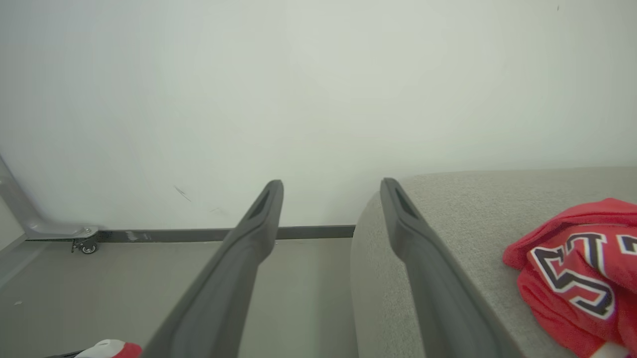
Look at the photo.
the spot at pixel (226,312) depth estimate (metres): 0.063
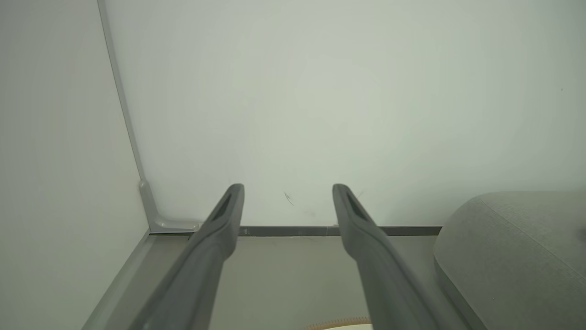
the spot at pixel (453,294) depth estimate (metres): 0.630
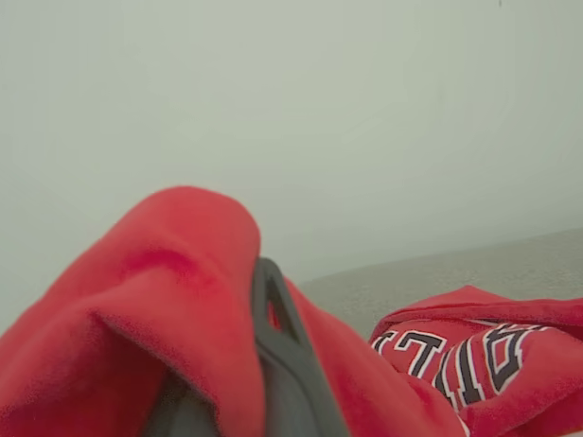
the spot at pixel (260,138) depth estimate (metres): 0.747
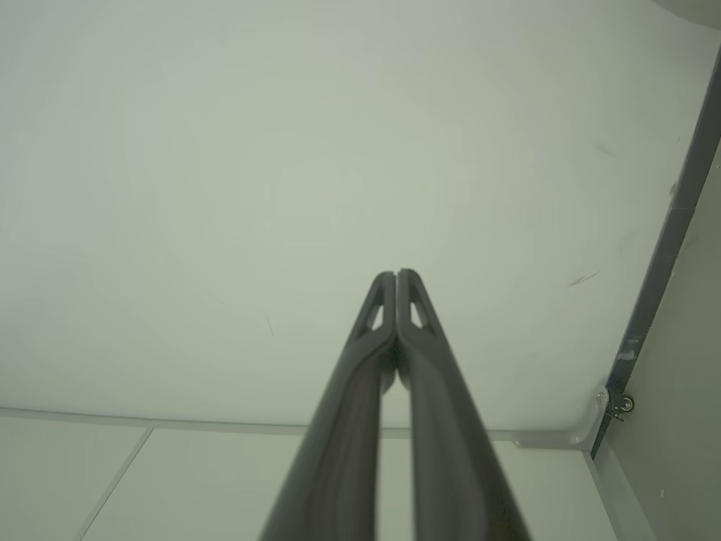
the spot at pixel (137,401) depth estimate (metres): 1.091
